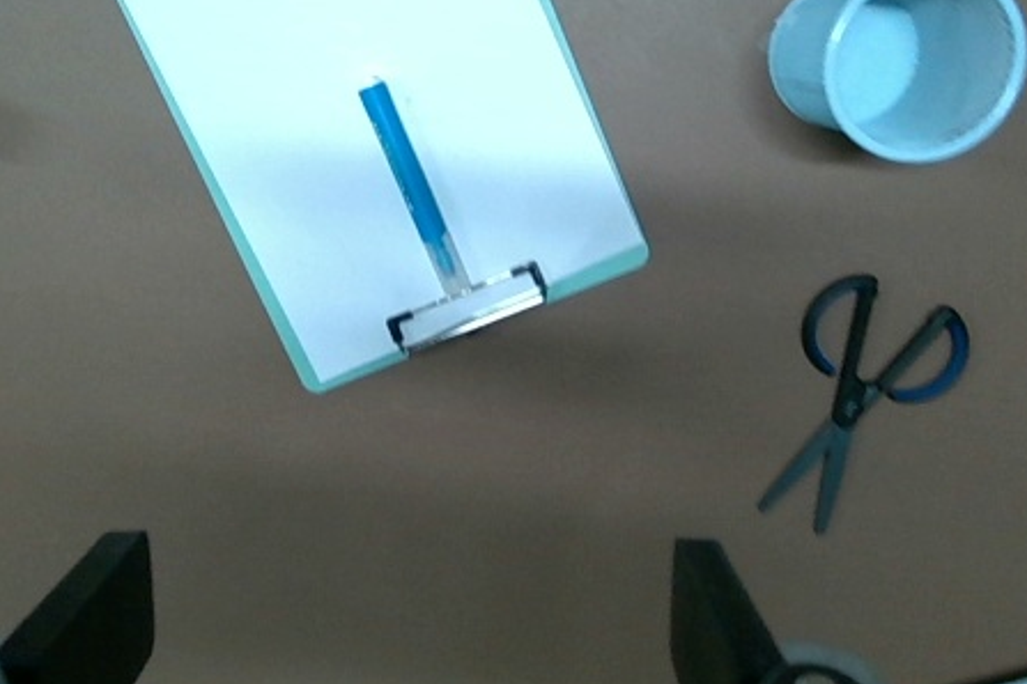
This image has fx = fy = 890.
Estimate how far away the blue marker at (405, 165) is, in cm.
50.7
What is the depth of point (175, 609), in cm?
57.8
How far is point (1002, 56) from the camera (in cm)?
39.9
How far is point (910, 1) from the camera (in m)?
0.453
